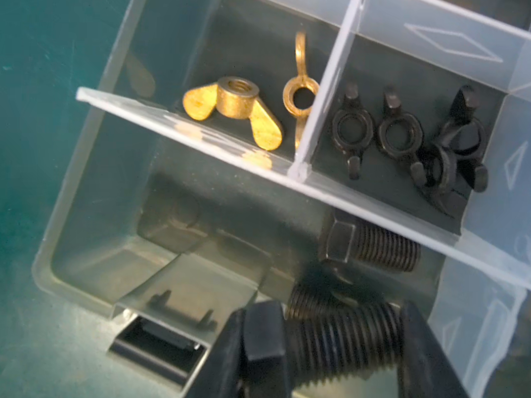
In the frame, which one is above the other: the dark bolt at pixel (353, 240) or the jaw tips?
the dark bolt at pixel (353, 240)
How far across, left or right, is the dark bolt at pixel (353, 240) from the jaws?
right by 1.5cm
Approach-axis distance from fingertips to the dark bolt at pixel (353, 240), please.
approx. 4.5cm
